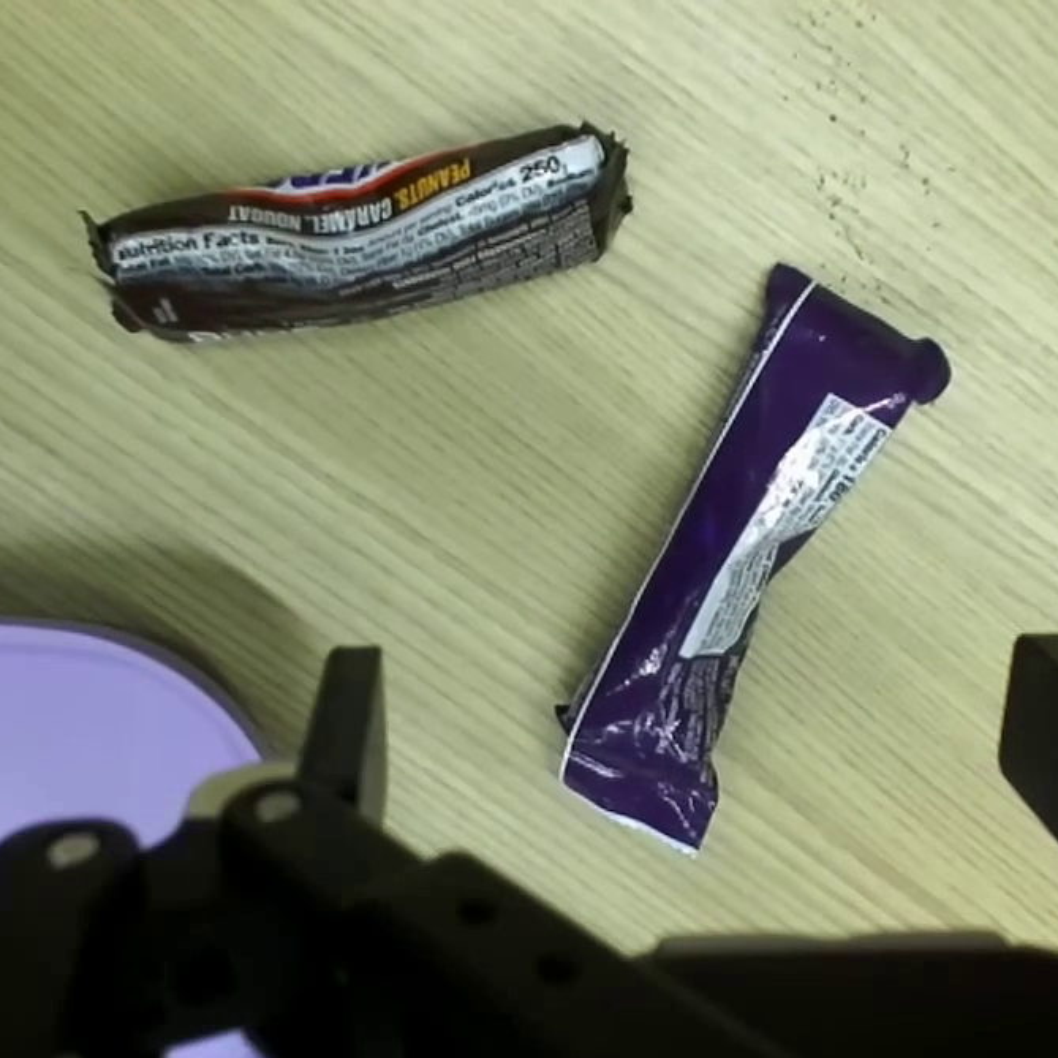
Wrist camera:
To guide a person at the camera from the purple-wrapped bar at 721,587 to the brown-wrapped bar at 358,238, do I say go left or right?
left
If the brown-wrapped bar at 358,238 were shoved to the right across the picture, would it head toward the middle or the edge?
the middle
